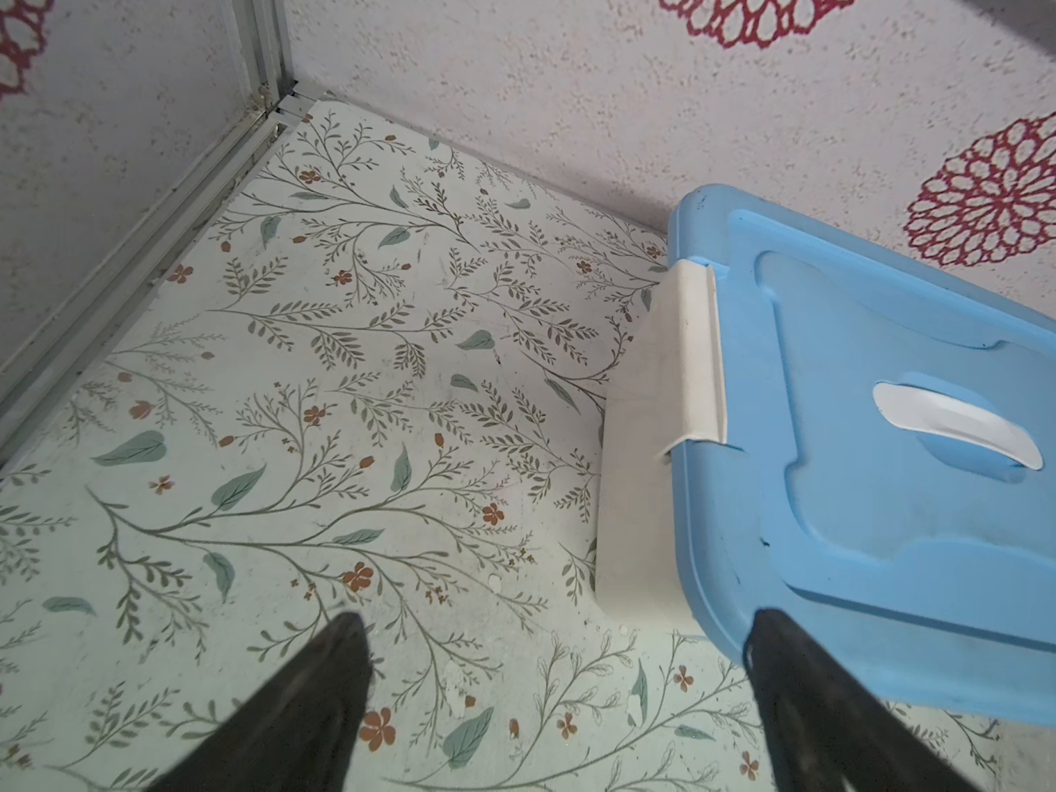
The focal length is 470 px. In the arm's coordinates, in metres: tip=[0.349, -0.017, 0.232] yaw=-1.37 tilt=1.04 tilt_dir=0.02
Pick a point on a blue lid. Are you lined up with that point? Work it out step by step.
Blue lid: pixel (1002, 584)
Going straight down, the gripper lands at: (448, 667)
Error right in the image ≈ 0.223 m
Error up in the image ≈ 0.025 m
Image right, in the arm's axes = (cos(yaw), sin(yaw)) = (cos(-1.37), sin(-1.37)) = (0.199, -0.980)
Image up, in the arm's axes = (-sin(yaw), cos(yaw)) = (0.980, 0.199)
Move = error right · image right + error up · image up = 0.223 · (0.199, -0.980) + 0.025 · (0.980, 0.199) = (0.069, -0.214) m
New position = tip + move = (0.349, -0.017) + (0.069, -0.214) = (0.418, -0.231) m
Length of the move = √(0.069² + (-0.214)²) = 0.225 m
Lined up (within 0.02 m)? 0.225 ≥ 0.02, so no
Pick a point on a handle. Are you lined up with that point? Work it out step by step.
Handle: pixel (922, 410)
Going straight down, the gripper lands at: (448, 667)
Error right in the image ≈ 0.213 m
Error up in the image ≈ 0.103 m
Image right, in the arm's axes = (cos(yaw), sin(yaw)) = (cos(-1.37), sin(-1.37)) = (0.199, -0.980)
Image up, in the arm's axes = (-sin(yaw), cos(yaw)) = (0.980, 0.199)
Move = error right · image right + error up · image up = 0.213 · (0.199, -0.980) + 0.103 · (0.980, 0.199) = (0.143, -0.188) m
New position = tip + move = (0.349, -0.017) + (0.143, -0.188) = (0.492, -0.205) m
Length of the move = √(0.143² + (-0.188)²) = 0.236 m
Lined up (within 0.02 m)? 0.236 ≥ 0.02, so no
